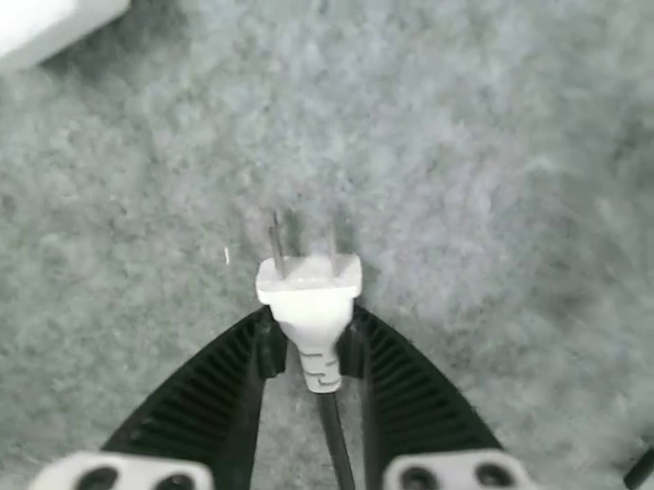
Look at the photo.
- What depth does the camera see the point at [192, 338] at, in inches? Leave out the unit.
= 4.9
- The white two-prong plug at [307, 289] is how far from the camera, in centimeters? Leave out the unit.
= 10.6
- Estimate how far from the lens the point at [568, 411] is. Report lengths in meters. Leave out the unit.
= 0.130
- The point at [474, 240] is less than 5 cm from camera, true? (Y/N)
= N
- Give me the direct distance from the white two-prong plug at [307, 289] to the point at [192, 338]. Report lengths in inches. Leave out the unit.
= 1.6
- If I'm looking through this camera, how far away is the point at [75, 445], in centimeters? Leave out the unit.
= 14.3
